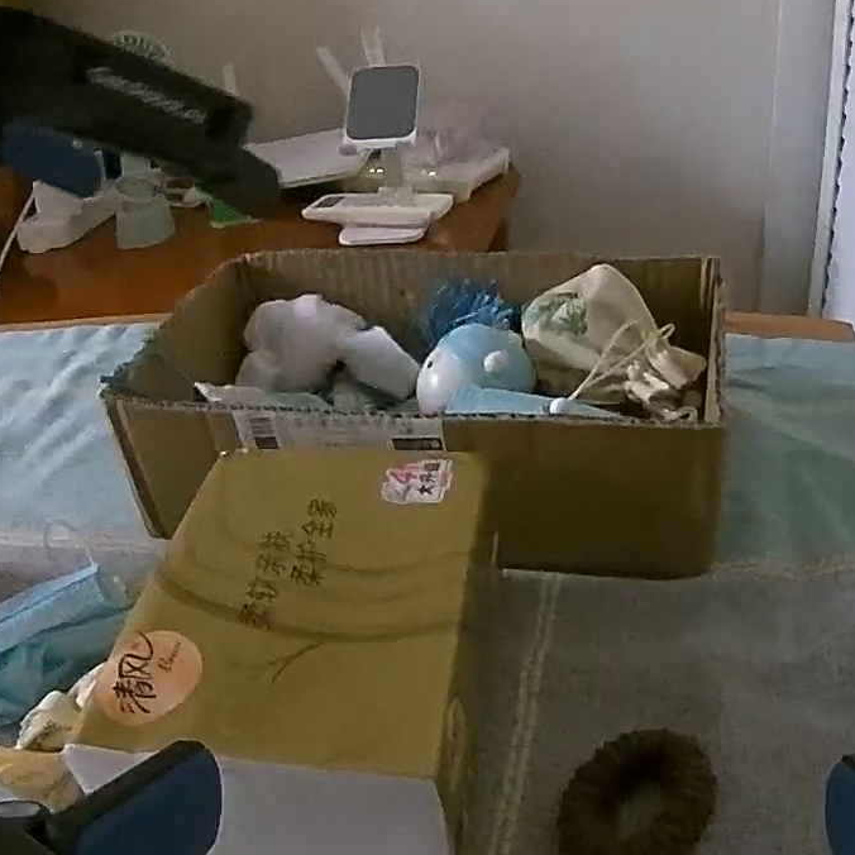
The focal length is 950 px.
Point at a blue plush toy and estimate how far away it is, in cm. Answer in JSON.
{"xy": [478, 368], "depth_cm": 37.4}
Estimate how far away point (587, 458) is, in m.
0.305
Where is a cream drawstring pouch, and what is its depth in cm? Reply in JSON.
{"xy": [605, 324], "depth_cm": 37.5}
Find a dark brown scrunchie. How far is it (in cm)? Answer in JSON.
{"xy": [639, 807], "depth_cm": 25.1}
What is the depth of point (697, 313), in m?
0.400
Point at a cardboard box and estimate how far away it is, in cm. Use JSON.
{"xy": [598, 495], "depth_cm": 31.5}
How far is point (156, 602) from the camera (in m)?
0.248
